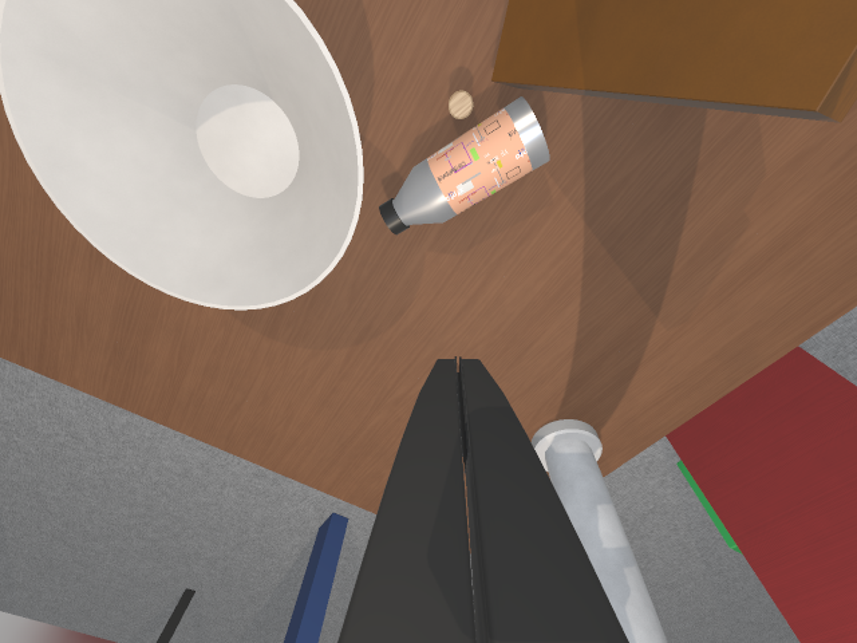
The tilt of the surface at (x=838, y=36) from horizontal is 58 degrees.
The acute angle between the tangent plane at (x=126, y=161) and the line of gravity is 40 degrees.
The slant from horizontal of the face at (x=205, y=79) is 49 degrees.
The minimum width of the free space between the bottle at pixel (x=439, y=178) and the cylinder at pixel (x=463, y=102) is 0.9 cm.
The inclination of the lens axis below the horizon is 59 degrees.
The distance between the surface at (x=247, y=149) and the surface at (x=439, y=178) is 18.1 cm.
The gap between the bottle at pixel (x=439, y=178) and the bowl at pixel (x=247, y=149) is 4.2 cm.
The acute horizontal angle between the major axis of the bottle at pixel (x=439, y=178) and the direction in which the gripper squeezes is 31 degrees.
